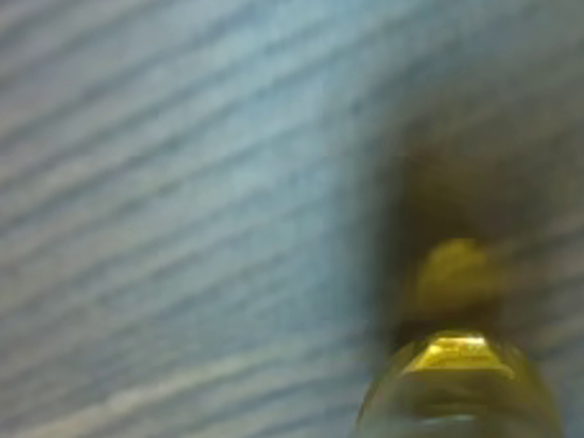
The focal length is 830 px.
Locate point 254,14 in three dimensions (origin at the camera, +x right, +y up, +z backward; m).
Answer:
(-0.007, 0.048, -0.206)

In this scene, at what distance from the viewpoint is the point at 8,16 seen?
0.709 feet

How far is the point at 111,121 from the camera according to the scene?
21.7 cm

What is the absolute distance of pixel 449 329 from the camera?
21.2cm

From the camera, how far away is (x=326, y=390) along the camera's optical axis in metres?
0.221

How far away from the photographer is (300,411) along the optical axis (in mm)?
223

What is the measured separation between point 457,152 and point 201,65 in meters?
0.065

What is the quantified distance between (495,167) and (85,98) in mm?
100

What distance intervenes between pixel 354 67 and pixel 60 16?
0.069 m

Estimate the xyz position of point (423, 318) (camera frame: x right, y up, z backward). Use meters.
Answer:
(0.034, -0.026, -0.213)

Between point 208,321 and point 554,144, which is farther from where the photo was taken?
point 208,321

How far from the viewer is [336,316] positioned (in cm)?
21.7

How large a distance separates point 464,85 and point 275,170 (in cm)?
5.1

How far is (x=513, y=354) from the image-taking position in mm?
201

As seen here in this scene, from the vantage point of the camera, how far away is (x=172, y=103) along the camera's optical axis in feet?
0.700

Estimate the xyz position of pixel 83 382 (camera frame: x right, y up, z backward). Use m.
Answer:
(-0.053, -0.043, -0.231)

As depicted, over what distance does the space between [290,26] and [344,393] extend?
94 mm

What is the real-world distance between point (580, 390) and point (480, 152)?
6.9 centimetres

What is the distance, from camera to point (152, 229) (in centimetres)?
22.0
